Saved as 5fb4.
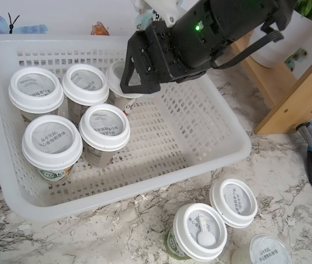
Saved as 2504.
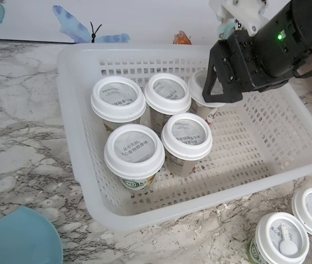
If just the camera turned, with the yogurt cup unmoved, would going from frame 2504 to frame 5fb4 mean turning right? yes
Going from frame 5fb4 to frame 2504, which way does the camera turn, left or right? left
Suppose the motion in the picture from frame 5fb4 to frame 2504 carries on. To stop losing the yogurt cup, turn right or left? right
